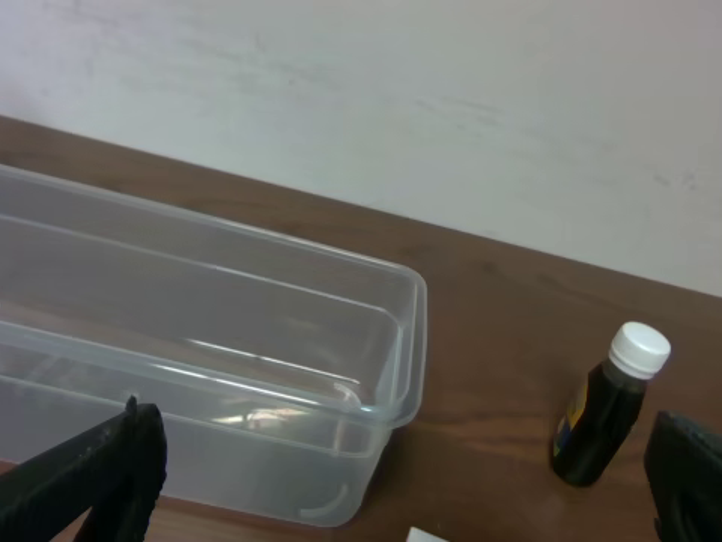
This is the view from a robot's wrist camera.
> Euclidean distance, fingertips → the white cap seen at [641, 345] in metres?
0.228
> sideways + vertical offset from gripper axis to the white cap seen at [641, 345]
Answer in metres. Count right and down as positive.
(+0.134, +0.084)
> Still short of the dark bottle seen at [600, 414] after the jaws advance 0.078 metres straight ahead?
Yes.
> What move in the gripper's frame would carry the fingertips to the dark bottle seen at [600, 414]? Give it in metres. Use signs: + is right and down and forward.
(+0.118, +0.132, +0.161)
